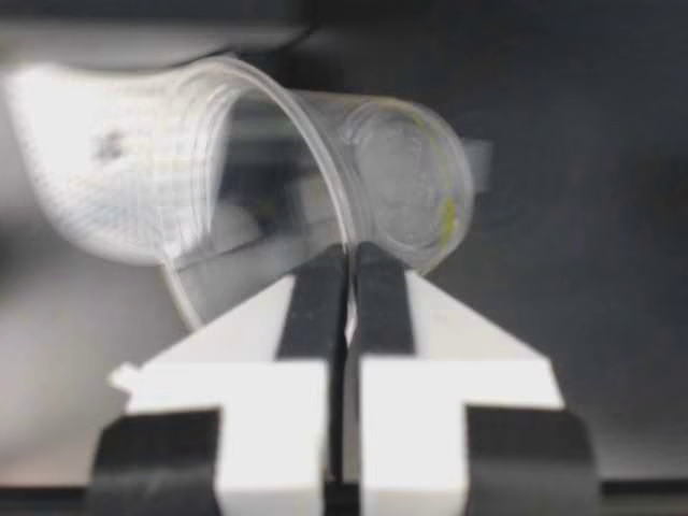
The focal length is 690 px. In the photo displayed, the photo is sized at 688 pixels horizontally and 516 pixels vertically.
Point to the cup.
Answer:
(323, 184)

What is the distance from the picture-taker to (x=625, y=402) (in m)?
0.223

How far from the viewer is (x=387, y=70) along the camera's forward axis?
262mm

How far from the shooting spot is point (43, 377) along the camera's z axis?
513 mm

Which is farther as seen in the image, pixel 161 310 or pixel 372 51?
pixel 161 310

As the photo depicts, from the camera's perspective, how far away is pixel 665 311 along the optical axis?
0.690 feet

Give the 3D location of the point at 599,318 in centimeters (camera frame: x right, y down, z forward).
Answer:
(8.5, 1.7, 22.4)

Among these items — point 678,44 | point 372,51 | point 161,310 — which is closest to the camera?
point 678,44

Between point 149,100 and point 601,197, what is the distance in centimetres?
20.2

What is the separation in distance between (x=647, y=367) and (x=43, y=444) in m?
0.470

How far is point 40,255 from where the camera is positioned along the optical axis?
47.6 cm

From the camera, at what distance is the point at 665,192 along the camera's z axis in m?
0.204

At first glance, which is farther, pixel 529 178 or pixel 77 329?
pixel 77 329

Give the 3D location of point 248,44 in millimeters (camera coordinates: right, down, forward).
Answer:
(-37, -90, 276)

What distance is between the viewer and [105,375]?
45.0 cm

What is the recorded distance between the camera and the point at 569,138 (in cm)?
22.0

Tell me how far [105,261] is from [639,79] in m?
0.324

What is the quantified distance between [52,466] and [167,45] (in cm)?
39.5
